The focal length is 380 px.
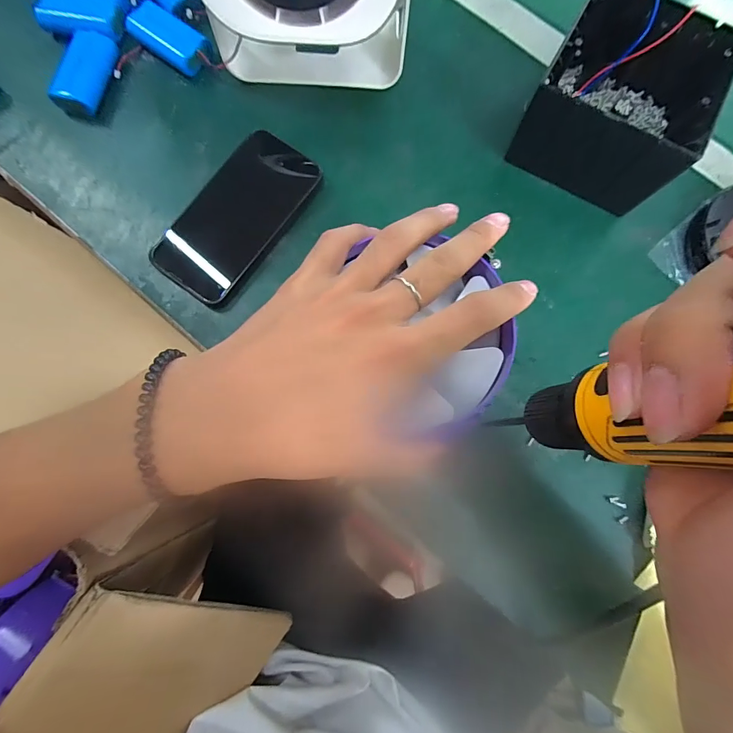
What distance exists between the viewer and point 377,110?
33.5cm

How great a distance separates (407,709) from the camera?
1.274 feet

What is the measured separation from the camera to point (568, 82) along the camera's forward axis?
33.5 centimetres

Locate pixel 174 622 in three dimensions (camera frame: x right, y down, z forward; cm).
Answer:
(-13.0, 17.4, 25.4)

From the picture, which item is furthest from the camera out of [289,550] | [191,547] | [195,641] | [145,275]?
[289,550]

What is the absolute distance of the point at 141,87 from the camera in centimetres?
33.3

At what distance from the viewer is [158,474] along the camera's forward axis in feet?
0.456

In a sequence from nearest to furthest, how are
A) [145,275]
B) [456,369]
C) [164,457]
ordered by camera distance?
[164,457]
[456,369]
[145,275]

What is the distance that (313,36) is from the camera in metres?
0.260

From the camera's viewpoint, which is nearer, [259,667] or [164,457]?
[164,457]

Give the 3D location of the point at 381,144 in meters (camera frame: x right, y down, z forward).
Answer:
(0.014, -0.198, 0.335)

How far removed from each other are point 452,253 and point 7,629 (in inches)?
20.43

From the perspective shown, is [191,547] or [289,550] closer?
[191,547]

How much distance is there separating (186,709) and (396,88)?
533 millimetres

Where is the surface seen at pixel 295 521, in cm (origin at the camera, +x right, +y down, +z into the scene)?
(-12.0, 26.0, 63.3)

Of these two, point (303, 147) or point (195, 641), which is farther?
point (303, 147)

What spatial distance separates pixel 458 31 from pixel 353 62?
0.103 metres

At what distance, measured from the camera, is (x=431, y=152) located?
0.334 meters

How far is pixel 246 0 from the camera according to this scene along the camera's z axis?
0.250 metres

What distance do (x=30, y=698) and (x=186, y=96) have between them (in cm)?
44.1

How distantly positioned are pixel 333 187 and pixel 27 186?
9.95 inches

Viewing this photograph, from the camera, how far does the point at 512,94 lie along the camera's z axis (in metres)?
0.326

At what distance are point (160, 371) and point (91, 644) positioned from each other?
0.191m
